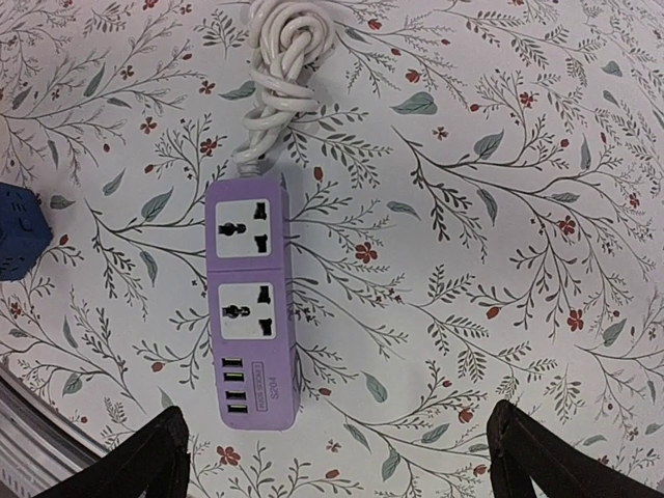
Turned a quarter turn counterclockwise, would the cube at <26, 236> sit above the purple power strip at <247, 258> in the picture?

no

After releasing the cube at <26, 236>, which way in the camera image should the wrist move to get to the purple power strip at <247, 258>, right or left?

right

